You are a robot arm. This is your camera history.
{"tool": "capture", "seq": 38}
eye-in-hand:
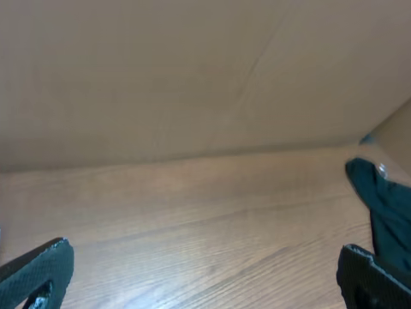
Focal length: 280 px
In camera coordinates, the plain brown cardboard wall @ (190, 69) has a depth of 44.9 centimetres.
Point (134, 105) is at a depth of 46.9 centimetres.
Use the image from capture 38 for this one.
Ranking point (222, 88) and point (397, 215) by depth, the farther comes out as point (397, 215).
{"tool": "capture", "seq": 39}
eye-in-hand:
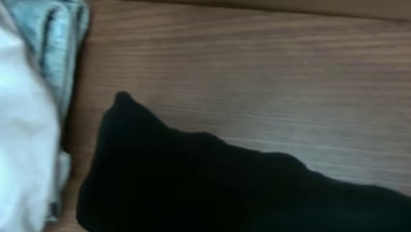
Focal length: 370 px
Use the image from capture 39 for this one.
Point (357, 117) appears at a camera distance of 32.3 centimetres.
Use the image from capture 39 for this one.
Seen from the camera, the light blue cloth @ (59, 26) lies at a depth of 29.2 centimetres.
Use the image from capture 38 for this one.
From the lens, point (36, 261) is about 7.6 centimetres away.
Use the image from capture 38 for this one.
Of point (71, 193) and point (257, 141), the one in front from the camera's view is point (71, 193).
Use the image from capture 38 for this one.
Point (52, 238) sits 44.0 centimetres from the camera.
